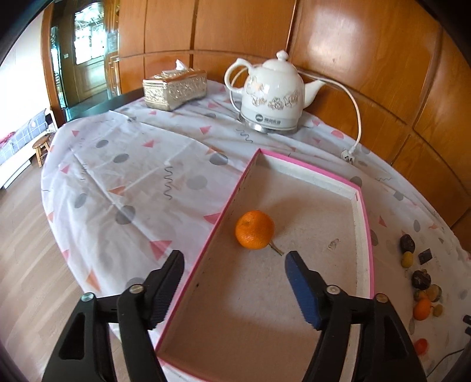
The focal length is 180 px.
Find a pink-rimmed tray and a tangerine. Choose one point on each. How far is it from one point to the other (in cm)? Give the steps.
Pink-rimmed tray: pixel (236, 324), depth ≈ 13.9 cm
Tangerine: pixel (254, 227), depth ≈ 17.2 cm
Offset in the image plane ≈ 8.9 cm
Depth offset = 17.2 − 13.9 = 3.3 cm
Straight-line distance = √(offset in the image plane² + depth offset²) = √(8.9² + 3.3²) = 9.5 cm
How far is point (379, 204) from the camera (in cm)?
27.9
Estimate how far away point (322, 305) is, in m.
0.062
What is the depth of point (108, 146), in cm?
30.1
